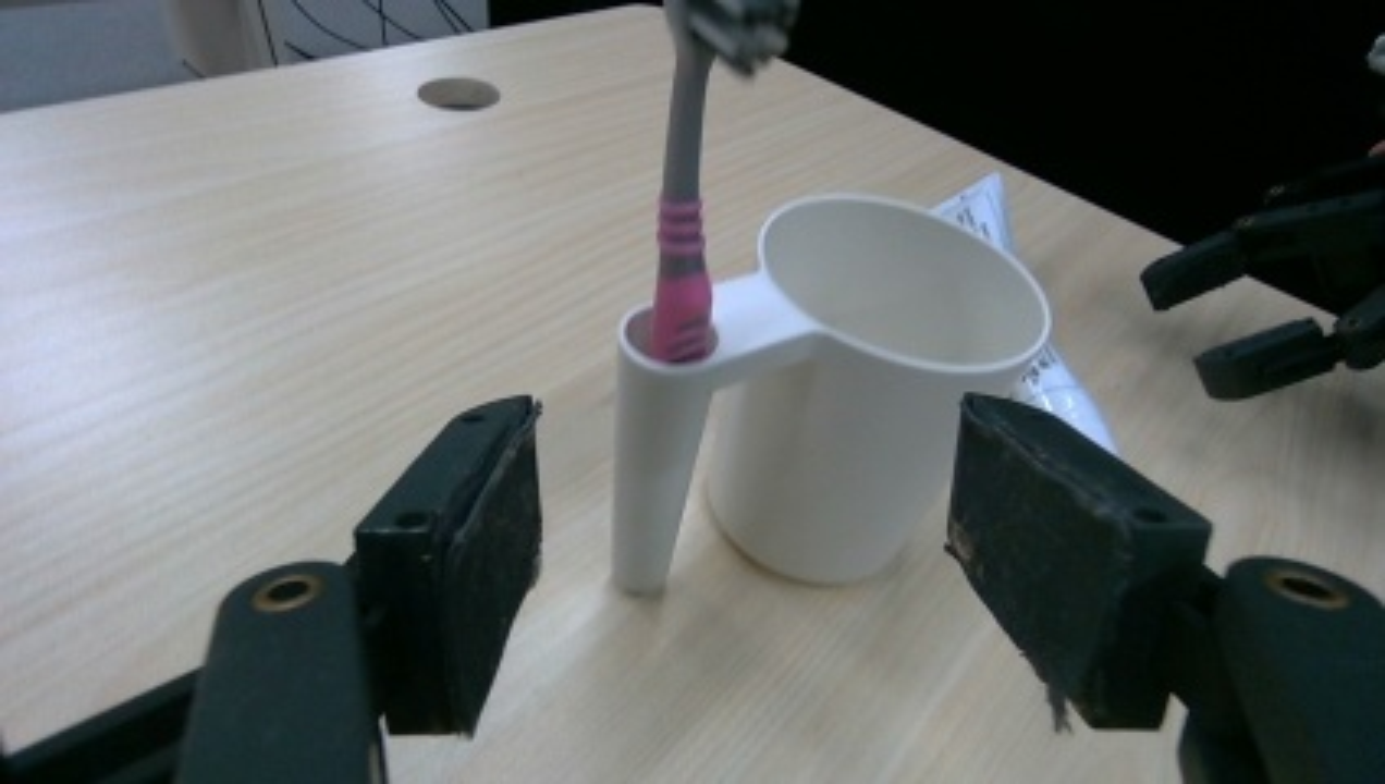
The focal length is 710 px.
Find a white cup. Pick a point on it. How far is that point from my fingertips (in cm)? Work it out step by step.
Where the fingertips would meet: pixel (753, 439), depth ≈ 11.4 cm
White cup: pixel (883, 318), depth ≈ 22.9 cm
Forward = object depth − fingertip depth = 22.9 − 11.4 = 11.5 cm
Right of the fingertips ≈ 5.2 cm
Down from the fingertips ≈ -3.1 cm
Total distance = √(forward² + right² + down²) = √(11.5² + 5.2² + (-3.1)²) = 13.0 cm
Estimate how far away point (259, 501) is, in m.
0.22
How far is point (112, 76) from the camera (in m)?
1.68
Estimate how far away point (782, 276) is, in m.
0.20
